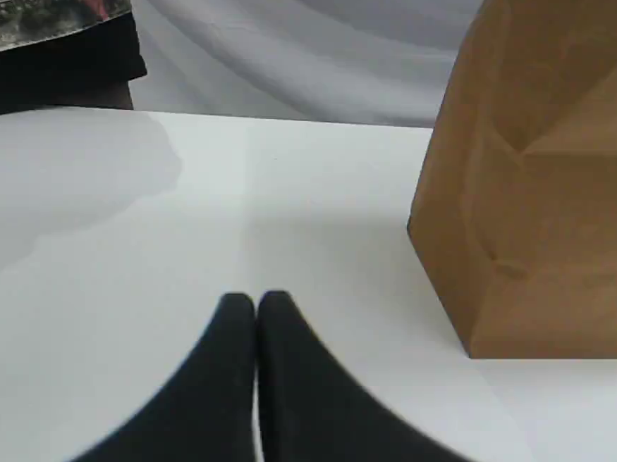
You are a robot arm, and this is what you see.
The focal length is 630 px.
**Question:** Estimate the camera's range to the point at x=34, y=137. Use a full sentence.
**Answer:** The point at x=34, y=137 sits 57.5 centimetres from the camera.

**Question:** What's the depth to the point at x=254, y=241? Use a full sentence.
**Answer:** The range from the camera to the point at x=254, y=241 is 47.3 centimetres.

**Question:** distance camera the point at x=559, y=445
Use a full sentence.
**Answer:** The range from the camera to the point at x=559, y=445 is 34.8 centimetres.

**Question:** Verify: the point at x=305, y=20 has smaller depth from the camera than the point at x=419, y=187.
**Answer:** no

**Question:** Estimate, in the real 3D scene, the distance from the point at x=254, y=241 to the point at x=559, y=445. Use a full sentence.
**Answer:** As the crow flies, the point at x=254, y=241 to the point at x=559, y=445 is 23.1 centimetres.

